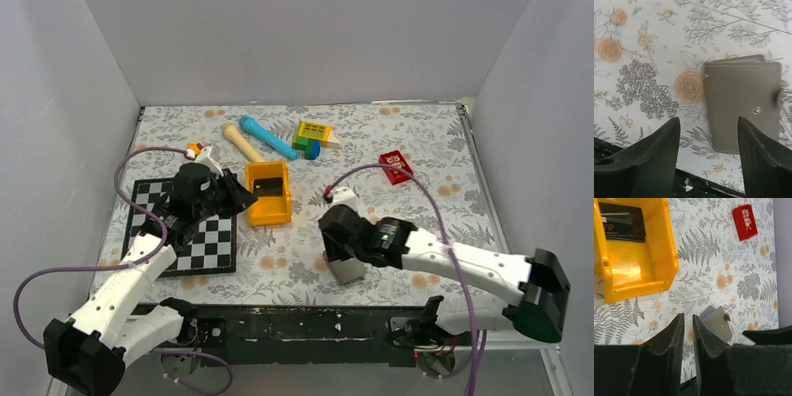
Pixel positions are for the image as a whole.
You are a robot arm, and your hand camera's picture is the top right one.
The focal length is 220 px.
[INFO] the card holder seen at (743, 103) horizontal offset from tool tip: Right by 4 cm.
[INFO] forward reach from the fingertips to the card holder seen at (743, 103): 6 cm.
